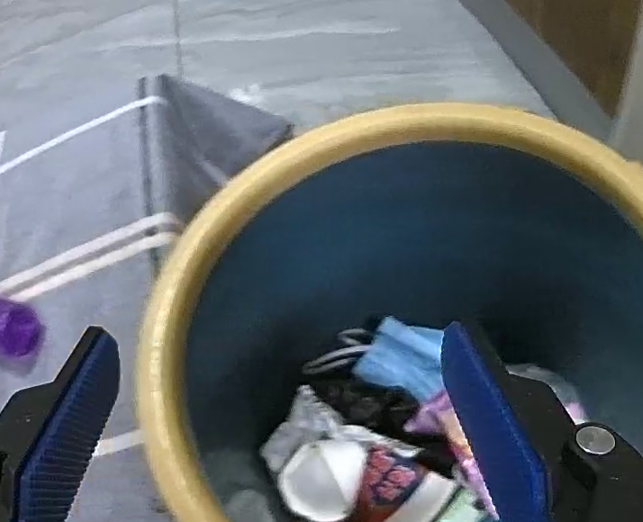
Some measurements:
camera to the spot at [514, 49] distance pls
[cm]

~64.6 cm

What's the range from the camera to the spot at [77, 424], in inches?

~3.6 in

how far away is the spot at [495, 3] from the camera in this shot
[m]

~0.642 m

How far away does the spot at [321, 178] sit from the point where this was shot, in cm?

~29.5 cm

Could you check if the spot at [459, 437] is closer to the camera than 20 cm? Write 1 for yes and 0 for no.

0

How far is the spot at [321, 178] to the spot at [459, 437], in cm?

~16.9 cm

